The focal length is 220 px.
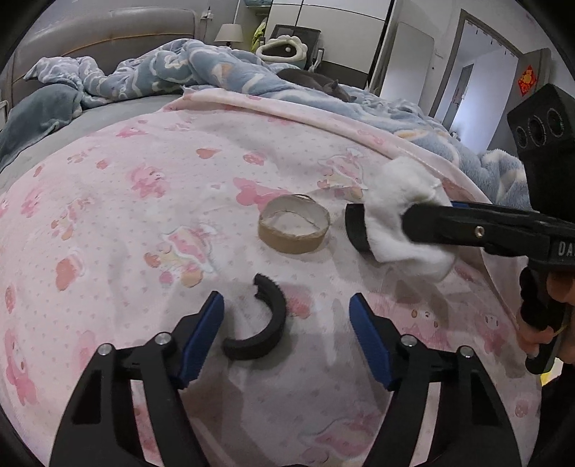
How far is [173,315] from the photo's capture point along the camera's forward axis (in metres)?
0.110

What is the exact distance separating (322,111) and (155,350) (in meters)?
0.277

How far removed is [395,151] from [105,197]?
0.296m

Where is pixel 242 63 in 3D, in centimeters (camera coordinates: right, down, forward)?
(-8.8, -35.6, 33.9)

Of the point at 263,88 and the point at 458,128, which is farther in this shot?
the point at 458,128

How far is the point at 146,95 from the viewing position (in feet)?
1.598

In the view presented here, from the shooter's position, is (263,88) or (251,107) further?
(263,88)

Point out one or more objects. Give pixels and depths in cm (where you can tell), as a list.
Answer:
- cardboard tape ring (294,229)
- pink blanket (144,215): 15.6 cm
- black curved scrap (276,317): 10.7 cm

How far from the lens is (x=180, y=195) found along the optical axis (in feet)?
0.594

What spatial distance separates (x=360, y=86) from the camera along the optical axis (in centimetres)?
147.8

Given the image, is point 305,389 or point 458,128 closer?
point 305,389

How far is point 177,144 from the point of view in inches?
9.95

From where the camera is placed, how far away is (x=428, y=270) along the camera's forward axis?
0.096 metres

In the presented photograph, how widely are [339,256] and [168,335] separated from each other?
0.423 feet

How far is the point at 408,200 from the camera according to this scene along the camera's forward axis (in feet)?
0.307

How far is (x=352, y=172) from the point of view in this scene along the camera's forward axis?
0.207m

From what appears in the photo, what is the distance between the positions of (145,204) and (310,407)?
195 mm

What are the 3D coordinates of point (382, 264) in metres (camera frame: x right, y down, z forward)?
(0.078, 0.022, 0.166)
